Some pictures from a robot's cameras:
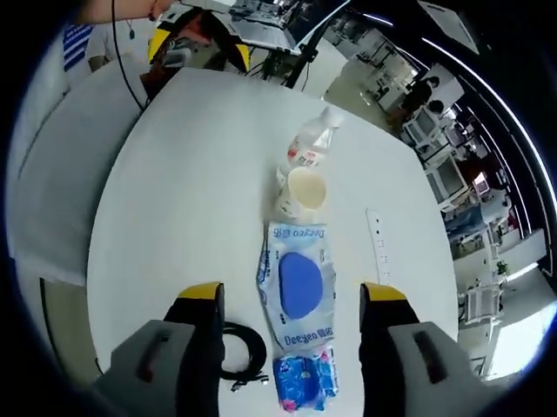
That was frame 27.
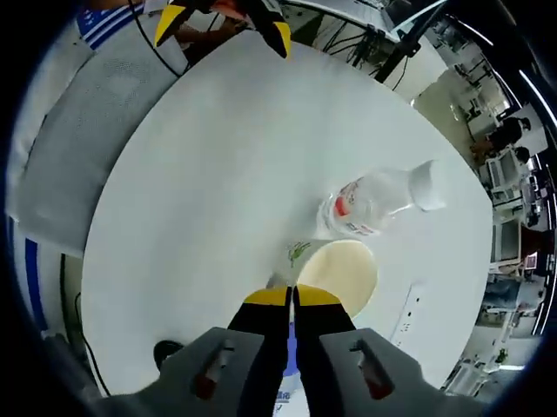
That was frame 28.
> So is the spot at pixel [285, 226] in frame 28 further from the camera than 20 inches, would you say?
no
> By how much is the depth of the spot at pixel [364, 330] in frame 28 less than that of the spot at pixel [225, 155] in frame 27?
11.1 inches
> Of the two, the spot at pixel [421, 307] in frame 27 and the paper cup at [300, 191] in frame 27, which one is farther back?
the spot at pixel [421, 307] in frame 27
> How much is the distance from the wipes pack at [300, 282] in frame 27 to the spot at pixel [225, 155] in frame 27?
10.7 inches
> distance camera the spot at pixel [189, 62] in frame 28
10.3 inches
